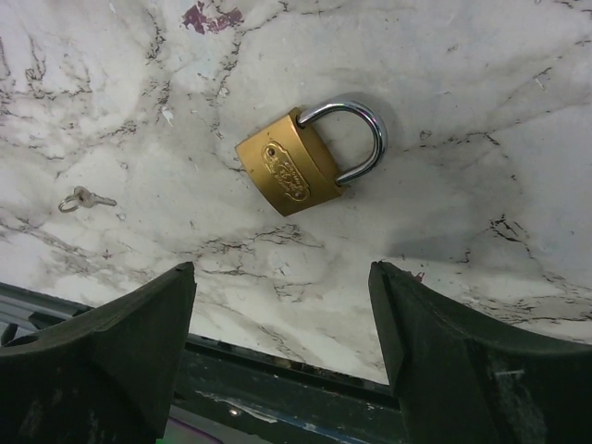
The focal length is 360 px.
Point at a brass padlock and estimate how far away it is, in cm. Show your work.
Location: (287, 159)
Opposite edges: (259, 189), (376, 113)
Size in the image = √((376 − 259)² + (189 − 113)²) = 140 px
Actual size ≈ 5.5 cm
Depth = focal length × actual size ÷ size in the image = 360 × 5.5 ÷ 140 = 14.1 cm
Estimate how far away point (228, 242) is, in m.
0.201
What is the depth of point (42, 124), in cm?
20.6
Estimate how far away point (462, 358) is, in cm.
7.1
